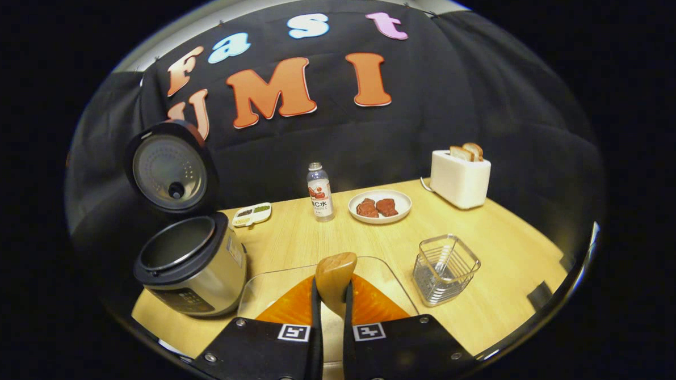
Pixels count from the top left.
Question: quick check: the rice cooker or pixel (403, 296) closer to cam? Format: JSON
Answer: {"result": "rice cooker"}

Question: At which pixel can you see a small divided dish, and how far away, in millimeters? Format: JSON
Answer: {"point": [252, 214], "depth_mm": 667}

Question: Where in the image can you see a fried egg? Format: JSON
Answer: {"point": null}

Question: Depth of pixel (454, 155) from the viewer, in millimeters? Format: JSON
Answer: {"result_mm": 491}

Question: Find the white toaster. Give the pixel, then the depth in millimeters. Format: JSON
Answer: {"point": [460, 178], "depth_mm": 445}

